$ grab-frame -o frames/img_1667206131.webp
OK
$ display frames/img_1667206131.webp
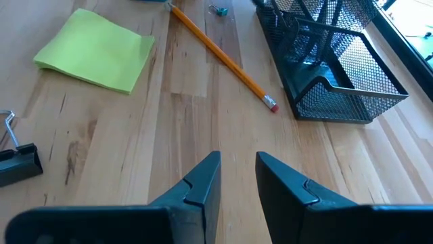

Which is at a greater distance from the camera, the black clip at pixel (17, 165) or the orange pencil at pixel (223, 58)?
orange pencil
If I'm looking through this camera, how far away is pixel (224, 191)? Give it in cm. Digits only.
16.6
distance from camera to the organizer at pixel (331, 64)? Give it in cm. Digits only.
30.1
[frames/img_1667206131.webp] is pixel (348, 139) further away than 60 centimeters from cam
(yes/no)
no
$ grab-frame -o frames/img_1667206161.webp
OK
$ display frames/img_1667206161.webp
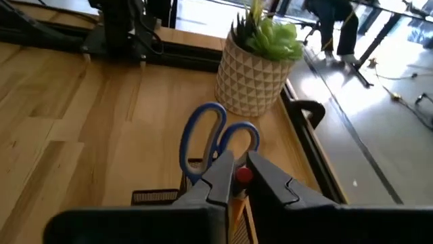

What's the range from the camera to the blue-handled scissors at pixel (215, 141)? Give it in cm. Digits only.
19.5
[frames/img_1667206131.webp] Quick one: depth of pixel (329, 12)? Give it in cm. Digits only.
27.5
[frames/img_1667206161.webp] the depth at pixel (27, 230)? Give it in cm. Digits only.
22.5
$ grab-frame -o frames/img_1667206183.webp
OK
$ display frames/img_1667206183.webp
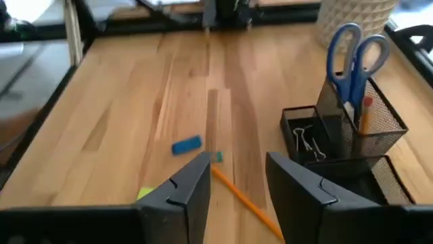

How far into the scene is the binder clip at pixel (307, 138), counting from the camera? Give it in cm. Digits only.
33.1
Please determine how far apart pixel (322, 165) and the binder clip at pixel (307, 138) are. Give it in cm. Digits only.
5.9
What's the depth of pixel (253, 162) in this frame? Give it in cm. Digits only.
32.6
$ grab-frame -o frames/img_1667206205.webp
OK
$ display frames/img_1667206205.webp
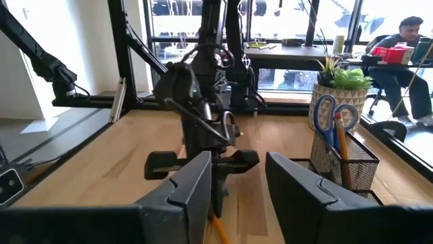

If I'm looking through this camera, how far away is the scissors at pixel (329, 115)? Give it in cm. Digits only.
36.8
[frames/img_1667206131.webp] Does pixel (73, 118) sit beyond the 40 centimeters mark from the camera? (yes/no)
no
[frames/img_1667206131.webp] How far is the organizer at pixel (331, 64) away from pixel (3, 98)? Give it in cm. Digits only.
34.6
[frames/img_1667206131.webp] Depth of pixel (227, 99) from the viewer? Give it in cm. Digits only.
21.7
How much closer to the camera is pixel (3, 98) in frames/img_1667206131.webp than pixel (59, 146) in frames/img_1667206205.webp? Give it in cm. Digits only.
186.5
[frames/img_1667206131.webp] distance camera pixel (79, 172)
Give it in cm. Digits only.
14.4
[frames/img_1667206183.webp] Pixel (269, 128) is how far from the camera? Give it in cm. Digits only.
36.1
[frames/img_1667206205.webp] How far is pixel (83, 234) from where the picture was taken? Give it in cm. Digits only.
3.6
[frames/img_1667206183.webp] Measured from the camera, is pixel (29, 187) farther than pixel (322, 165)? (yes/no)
yes
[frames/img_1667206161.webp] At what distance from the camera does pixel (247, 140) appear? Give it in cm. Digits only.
38.7
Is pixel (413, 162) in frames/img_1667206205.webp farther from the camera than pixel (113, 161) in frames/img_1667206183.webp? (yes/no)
yes
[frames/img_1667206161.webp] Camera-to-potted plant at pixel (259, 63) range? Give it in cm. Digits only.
34.4
